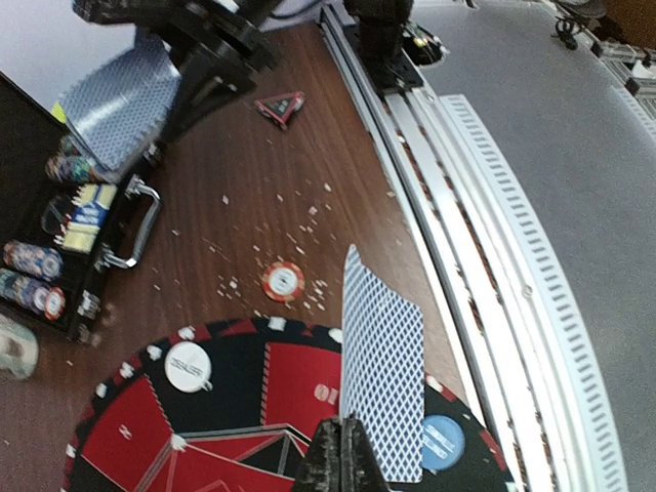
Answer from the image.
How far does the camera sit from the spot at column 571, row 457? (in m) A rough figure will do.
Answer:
Roughly 0.24 metres.
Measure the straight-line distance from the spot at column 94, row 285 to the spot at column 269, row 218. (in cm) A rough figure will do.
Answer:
Roughly 22 centimetres.
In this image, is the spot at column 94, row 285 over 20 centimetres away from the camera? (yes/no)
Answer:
Yes.
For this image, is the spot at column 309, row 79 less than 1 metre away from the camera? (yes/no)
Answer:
Yes.
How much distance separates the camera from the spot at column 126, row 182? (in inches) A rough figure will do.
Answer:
Roughly 14 inches.
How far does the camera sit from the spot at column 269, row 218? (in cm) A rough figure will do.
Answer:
Roughly 36 centimetres.
